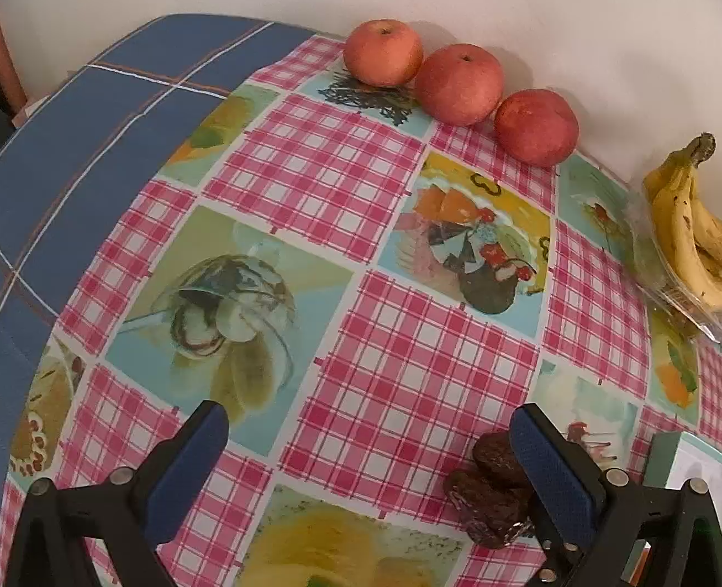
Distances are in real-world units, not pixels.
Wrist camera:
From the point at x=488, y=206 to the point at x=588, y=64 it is 21.1 cm.
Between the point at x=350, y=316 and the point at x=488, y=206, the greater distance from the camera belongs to the point at x=488, y=206.
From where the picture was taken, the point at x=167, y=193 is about 20.0 cm away.
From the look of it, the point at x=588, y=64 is 22.2 cm from the camera.
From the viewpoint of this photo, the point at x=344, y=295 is 19.2 cm away.
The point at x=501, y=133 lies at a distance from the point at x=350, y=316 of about 20.8 cm.
